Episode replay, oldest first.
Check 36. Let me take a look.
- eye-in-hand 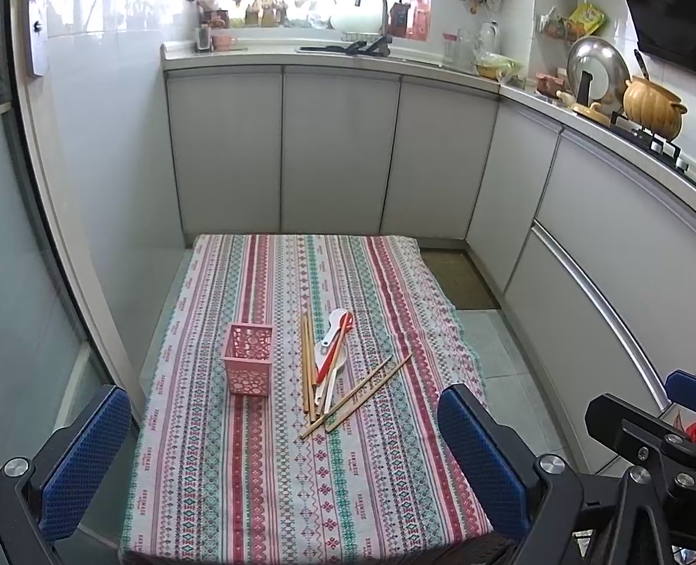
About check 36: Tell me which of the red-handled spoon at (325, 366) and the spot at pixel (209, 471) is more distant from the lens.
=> the red-handled spoon at (325, 366)
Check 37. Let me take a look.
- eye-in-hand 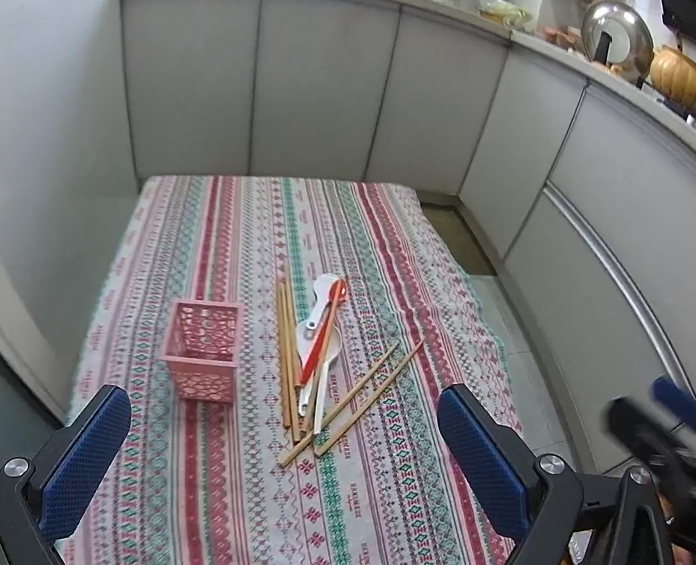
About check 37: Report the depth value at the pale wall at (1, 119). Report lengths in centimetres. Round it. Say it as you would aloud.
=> thirty-three centimetres
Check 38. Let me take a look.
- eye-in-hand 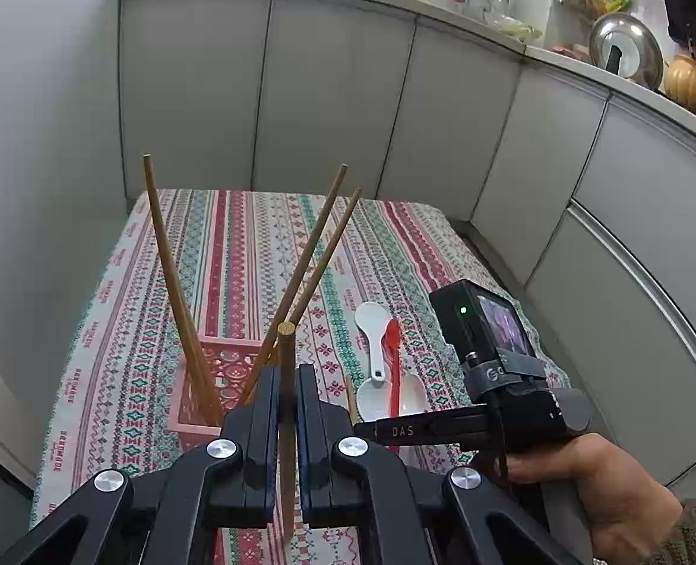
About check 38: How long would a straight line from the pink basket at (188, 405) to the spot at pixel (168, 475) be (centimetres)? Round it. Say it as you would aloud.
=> seventeen centimetres
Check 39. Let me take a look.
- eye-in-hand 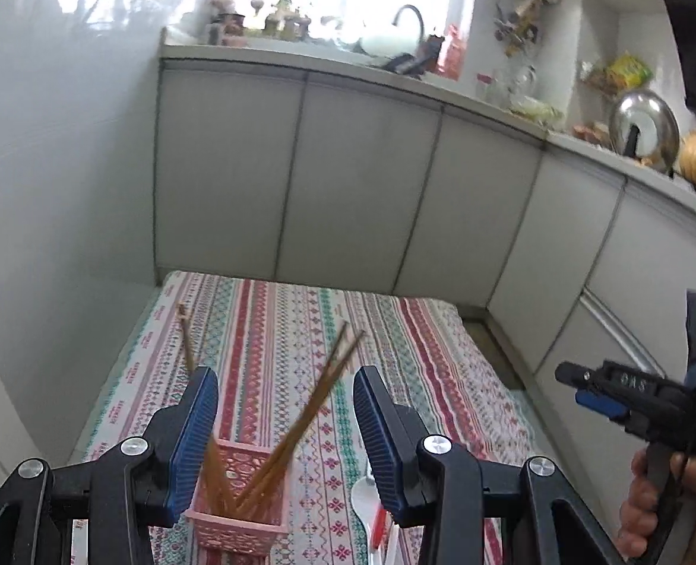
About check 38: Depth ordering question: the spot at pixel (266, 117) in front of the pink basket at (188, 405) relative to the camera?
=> no
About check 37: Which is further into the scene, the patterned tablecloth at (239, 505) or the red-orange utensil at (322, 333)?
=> the red-orange utensil
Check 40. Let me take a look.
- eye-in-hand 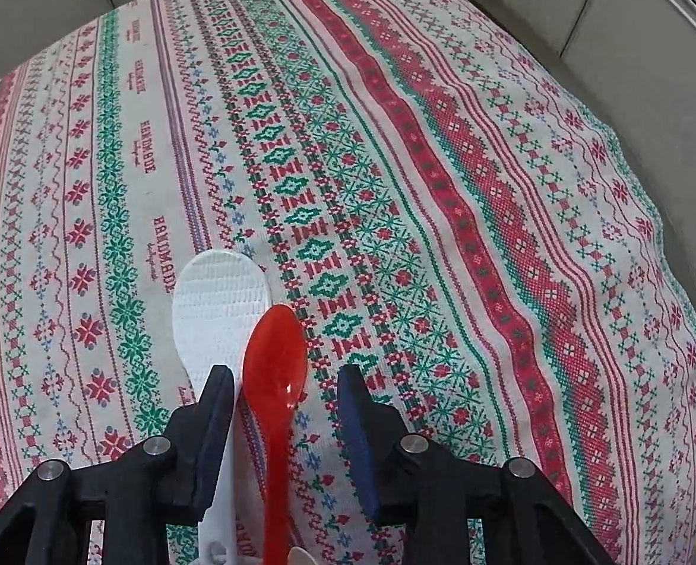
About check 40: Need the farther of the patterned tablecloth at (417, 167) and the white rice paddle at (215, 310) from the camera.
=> the patterned tablecloth
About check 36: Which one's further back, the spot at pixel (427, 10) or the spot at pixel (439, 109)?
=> the spot at pixel (427, 10)
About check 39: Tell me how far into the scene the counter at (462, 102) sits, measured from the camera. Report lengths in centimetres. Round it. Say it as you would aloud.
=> ninety-five centimetres
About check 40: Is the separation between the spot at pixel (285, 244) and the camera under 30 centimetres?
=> yes
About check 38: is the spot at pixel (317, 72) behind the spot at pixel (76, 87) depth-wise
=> yes
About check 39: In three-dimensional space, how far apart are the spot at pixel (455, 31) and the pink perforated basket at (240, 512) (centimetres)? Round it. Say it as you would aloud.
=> one hundred eighty-seven centimetres
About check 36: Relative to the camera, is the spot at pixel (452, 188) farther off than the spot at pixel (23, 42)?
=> yes
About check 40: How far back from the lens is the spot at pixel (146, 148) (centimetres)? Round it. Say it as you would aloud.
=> seventeen centimetres
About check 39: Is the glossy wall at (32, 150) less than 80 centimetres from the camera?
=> yes
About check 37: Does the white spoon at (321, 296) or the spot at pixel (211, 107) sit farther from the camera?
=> the spot at pixel (211, 107)
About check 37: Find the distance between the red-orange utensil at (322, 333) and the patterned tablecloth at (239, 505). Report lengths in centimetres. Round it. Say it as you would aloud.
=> twenty-five centimetres
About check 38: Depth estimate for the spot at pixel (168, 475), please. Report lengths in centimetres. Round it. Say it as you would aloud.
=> seven centimetres
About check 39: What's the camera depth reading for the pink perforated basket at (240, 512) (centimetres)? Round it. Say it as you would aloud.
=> twenty-seven centimetres
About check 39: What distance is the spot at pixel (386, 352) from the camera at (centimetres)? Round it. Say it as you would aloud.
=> sixty-one centimetres
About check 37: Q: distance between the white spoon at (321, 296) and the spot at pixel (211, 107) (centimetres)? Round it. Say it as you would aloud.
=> eighty centimetres
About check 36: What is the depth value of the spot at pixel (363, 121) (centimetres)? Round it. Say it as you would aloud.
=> one hundred twenty-one centimetres
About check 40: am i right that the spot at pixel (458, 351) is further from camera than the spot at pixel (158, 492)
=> yes
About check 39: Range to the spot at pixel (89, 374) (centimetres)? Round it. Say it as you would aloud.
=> sixty-five centimetres
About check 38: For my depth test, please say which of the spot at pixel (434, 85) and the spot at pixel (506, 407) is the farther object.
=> the spot at pixel (434, 85)
